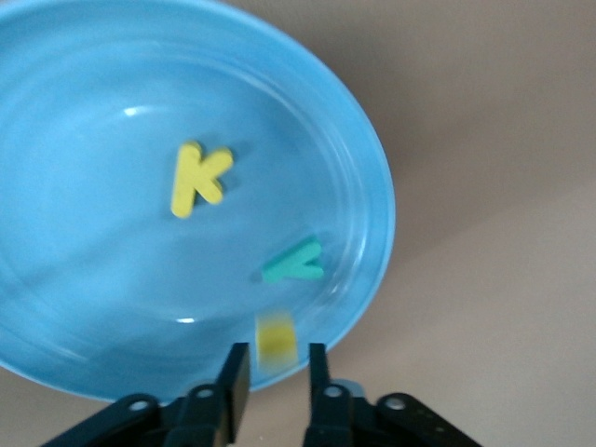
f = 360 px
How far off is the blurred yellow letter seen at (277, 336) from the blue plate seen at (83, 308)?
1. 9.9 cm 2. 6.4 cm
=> 1
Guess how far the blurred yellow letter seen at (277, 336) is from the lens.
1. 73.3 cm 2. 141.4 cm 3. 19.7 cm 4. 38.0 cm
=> 3
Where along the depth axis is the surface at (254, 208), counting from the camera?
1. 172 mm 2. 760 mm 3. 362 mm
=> 1
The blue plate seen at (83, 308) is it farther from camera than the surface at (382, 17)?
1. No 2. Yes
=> 2
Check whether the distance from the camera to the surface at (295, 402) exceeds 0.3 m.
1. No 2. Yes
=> 1
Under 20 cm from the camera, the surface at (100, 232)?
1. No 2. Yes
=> 2
